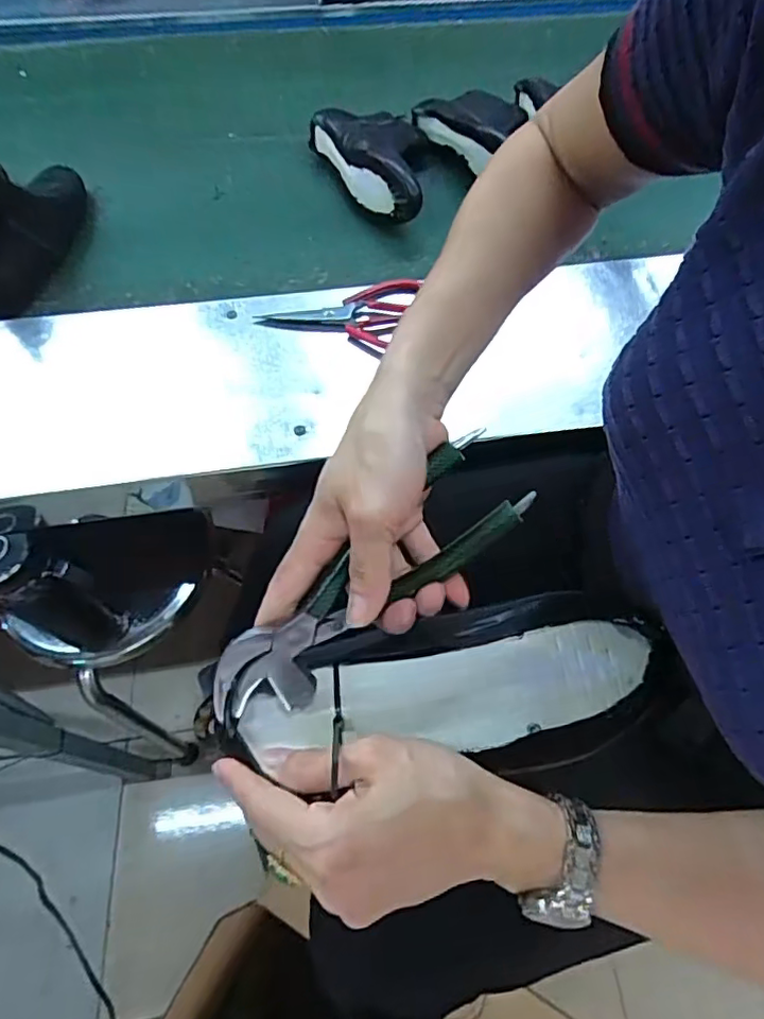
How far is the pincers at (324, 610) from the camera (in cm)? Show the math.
Edges: (213, 679), (478, 438)
Real span parallel to the image plane ~ 19.1 cm
Apparent span = sqrt((478 - 213)**2 + (679 - 438)**2) = 358 px
Focal length ~ 590 px
Depth = focal length * real span / apparent span = 590 * 19.1 / 358 = 31.5 cm
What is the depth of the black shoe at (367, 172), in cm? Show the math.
Edges: (309, 143), (425, 144)
Real span parallel to the image plane ~ 15.9 cm
Apparent span = sqrt((425 - 309)**2 + (144 - 143)**2) = 116 px
Depth = focal length * real span / apparent span = 590 * 15.9 / 116 = 80.9 cm
